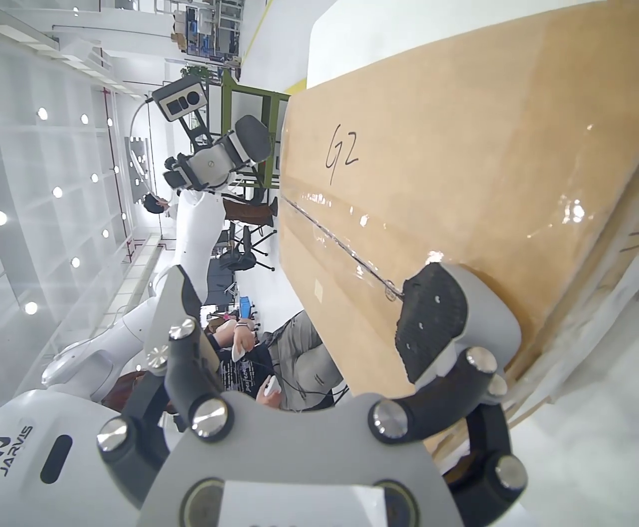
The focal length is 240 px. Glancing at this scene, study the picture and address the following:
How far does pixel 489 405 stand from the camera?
0.217ft

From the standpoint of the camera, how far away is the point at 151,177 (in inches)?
215.18

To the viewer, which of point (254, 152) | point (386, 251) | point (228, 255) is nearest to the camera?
point (386, 251)

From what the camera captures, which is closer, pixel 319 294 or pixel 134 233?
pixel 319 294

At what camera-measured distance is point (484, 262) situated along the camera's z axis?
8.1cm

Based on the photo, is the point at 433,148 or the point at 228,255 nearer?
the point at 433,148

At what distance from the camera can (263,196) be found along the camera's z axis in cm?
344.5

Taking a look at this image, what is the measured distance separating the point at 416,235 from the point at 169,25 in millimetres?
6663

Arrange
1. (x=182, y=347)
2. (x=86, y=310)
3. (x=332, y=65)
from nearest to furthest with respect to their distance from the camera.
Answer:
(x=182, y=347) < (x=332, y=65) < (x=86, y=310)

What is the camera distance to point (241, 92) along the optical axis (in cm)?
154.5

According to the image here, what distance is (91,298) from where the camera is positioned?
470.1cm

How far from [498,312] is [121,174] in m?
7.360

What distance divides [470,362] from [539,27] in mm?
99

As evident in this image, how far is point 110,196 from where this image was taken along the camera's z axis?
5419 millimetres

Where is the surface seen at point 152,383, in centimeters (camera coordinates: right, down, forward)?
(-5.2, 4.2, 7.5)

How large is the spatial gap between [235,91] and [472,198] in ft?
6.069

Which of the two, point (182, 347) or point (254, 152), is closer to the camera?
point (182, 347)

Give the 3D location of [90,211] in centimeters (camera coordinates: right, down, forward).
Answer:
(-471.6, -92.8, 484.8)

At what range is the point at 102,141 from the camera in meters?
5.157

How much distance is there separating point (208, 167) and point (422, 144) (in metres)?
0.313

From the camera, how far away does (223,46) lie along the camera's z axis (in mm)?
4363

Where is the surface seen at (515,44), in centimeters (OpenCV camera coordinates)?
(6.4, -6.6, 6.5)

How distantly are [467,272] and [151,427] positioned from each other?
0.363 feet
